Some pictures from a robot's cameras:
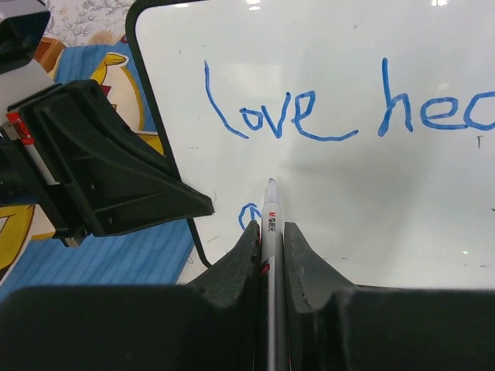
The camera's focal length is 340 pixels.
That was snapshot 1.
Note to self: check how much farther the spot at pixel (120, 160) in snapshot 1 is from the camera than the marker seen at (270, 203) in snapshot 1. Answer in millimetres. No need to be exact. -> 56 millimeters behind.
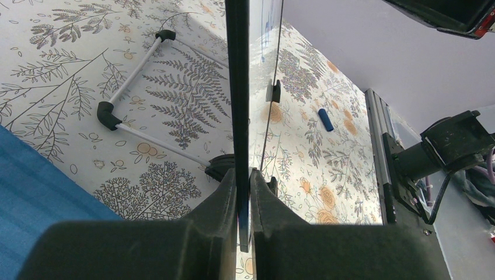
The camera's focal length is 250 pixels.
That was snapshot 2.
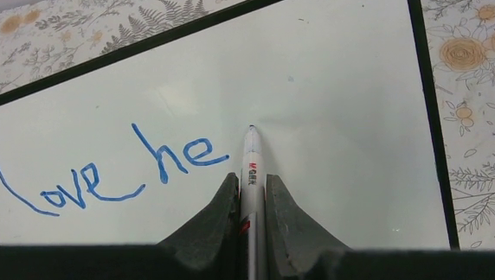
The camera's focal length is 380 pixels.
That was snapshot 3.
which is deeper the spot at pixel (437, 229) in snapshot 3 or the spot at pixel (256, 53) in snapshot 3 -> the spot at pixel (437, 229) in snapshot 3
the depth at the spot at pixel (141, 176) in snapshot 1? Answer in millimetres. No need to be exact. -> 231 millimeters.
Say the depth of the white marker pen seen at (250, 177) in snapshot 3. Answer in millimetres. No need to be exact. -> Around 141 millimeters.
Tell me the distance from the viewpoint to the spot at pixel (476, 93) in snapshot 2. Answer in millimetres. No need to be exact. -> 667 millimeters from the camera.
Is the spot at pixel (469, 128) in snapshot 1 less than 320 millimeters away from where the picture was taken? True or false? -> True.
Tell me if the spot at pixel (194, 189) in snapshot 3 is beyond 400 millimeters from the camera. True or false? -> False.
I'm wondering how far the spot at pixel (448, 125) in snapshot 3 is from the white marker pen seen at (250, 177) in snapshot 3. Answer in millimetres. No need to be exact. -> Estimated: 254 millimeters.
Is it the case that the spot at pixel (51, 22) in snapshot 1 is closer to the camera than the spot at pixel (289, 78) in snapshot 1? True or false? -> False.
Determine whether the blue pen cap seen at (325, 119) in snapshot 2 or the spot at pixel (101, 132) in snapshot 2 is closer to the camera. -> The spot at pixel (101, 132) in snapshot 2, it seems.
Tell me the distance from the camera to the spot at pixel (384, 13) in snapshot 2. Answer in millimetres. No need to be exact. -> It's 610 millimeters away.
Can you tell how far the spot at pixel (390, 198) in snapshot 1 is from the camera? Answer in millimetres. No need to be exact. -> 199 millimeters, roughly.
